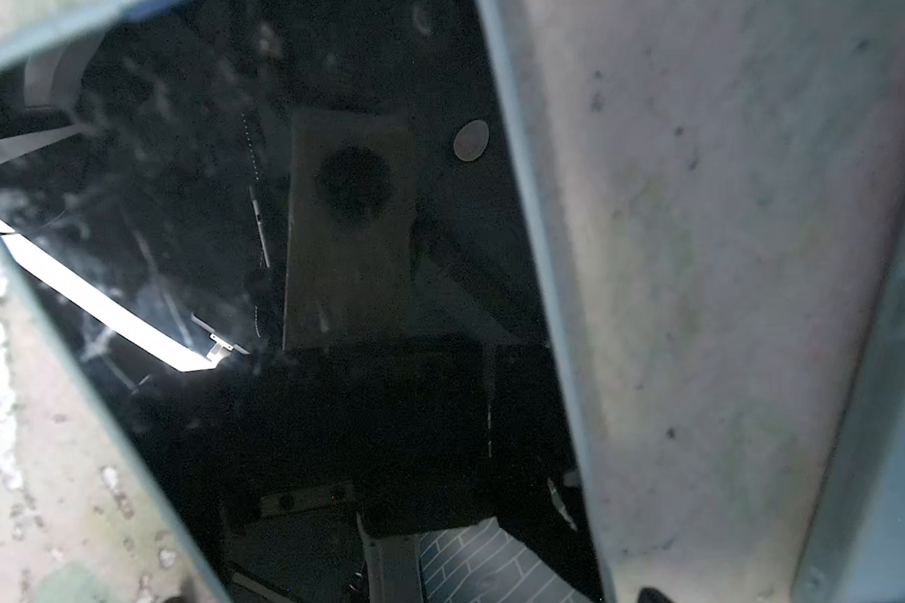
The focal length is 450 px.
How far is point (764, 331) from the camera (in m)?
0.093
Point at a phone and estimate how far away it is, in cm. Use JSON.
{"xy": [245, 160], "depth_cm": 7.1}
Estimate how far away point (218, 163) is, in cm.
7.1
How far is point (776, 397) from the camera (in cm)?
9.9
